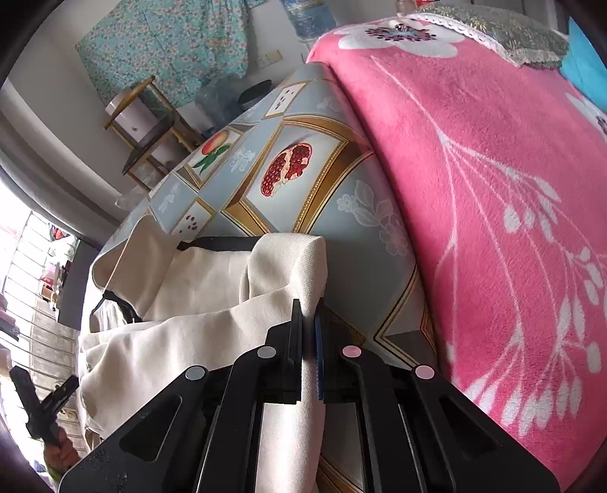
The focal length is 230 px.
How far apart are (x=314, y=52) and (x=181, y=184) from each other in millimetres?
361

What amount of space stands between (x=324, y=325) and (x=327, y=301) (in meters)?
0.038

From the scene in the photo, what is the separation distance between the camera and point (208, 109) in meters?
1.237

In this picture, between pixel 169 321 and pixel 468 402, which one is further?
pixel 169 321

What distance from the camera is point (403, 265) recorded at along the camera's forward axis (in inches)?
5.11

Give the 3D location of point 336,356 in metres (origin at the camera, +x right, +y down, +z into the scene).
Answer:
(0.010, 0.039, 0.077)

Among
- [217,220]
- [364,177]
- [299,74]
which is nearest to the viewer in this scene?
[364,177]

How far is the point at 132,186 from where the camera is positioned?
4.097 ft

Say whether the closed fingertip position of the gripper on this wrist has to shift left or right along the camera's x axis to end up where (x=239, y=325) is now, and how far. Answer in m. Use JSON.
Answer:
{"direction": "left", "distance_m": 0.047}

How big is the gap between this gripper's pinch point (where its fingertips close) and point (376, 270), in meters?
0.044

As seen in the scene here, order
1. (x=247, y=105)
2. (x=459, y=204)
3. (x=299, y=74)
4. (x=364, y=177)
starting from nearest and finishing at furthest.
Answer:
1. (x=459, y=204)
2. (x=364, y=177)
3. (x=299, y=74)
4. (x=247, y=105)

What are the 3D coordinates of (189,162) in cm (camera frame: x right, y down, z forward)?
(-21.0, -15.1, 34.9)

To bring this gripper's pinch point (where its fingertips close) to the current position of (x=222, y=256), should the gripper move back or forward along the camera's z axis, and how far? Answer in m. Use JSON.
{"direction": "forward", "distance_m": 0.067}

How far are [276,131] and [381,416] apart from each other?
0.902 feet

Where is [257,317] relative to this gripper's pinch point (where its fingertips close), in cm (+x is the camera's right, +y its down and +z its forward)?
(-3.3, 0.5, 0.5)

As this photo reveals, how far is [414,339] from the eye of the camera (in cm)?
11.0

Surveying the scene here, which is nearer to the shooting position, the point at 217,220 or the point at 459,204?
the point at 459,204

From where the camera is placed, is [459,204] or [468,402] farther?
[459,204]

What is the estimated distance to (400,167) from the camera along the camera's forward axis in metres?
0.163

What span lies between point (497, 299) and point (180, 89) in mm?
1892

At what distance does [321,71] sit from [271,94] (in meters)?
0.100

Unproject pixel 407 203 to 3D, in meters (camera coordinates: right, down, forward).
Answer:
(0.070, -0.033, 0.154)

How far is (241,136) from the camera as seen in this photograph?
12.32 inches

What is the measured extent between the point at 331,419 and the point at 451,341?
3.15 inches

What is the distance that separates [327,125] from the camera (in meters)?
0.197

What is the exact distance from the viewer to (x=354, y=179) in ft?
0.524

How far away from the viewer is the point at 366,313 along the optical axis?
12.0 centimetres
